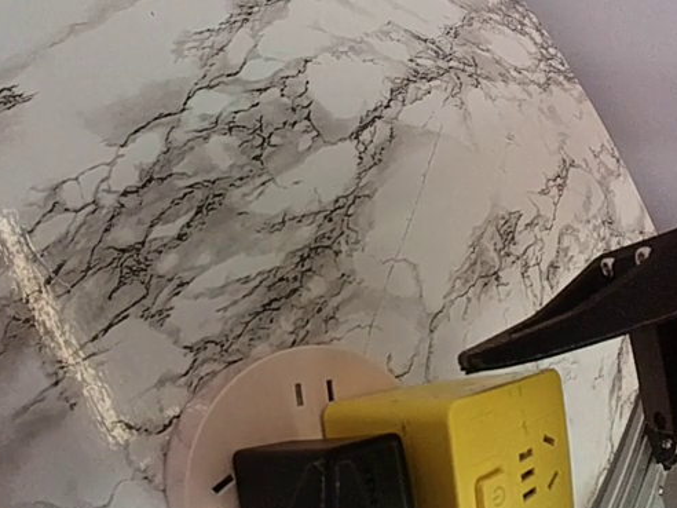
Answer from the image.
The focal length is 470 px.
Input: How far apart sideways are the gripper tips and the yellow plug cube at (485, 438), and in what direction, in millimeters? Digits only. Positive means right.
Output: 41
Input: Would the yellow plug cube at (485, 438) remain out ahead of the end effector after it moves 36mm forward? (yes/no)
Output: No.
